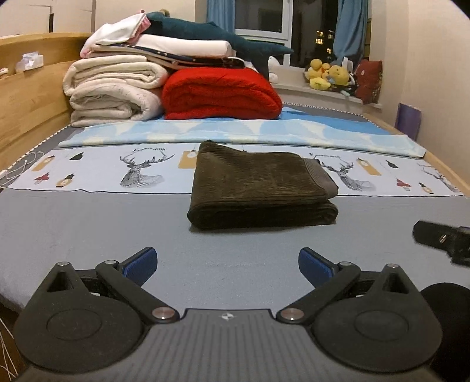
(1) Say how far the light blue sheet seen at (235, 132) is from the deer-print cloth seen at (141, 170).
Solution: 0.420 metres
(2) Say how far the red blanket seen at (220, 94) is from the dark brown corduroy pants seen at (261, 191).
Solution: 0.673 metres
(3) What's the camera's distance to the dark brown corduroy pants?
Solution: 0.411 metres
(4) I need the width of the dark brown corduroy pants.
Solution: 0.290 metres
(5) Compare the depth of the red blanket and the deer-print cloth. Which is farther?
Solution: the red blanket
